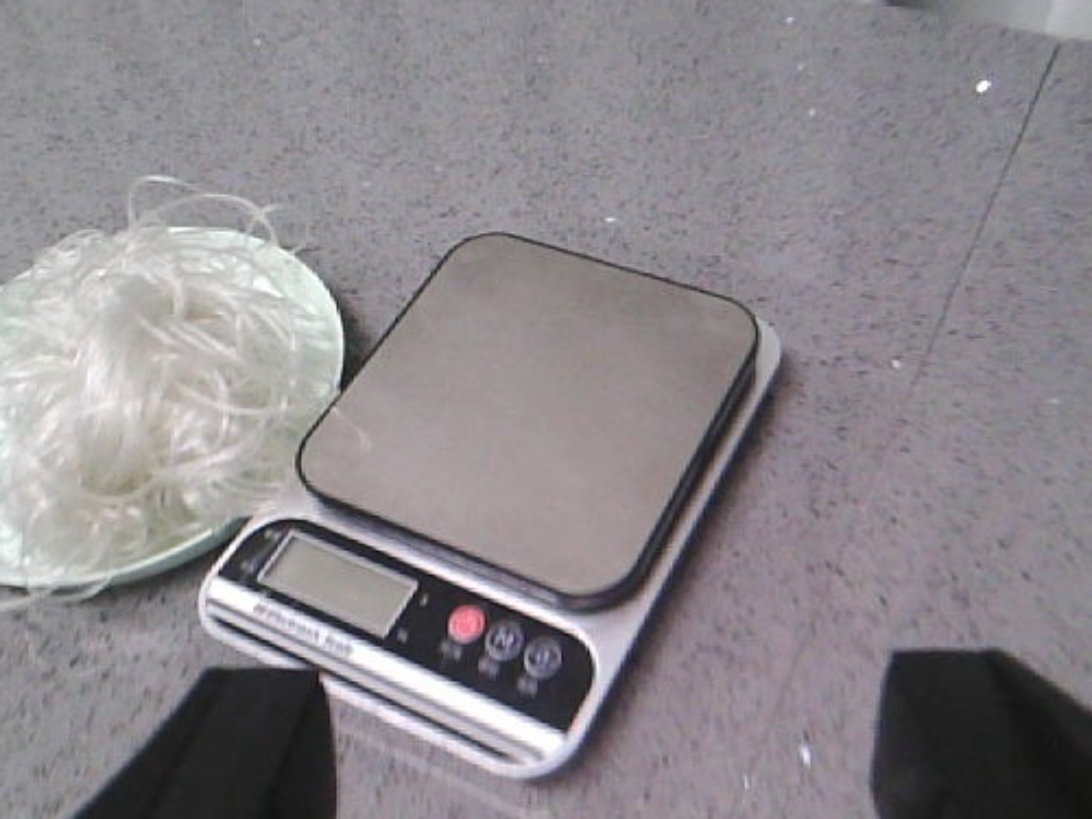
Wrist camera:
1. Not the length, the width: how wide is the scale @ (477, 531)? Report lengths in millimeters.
Side to side, the width of the scale @ (477, 531) is about 139 mm.
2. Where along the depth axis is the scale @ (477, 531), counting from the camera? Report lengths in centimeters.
In camera coordinates, the scale @ (477, 531) has a depth of 36 cm.
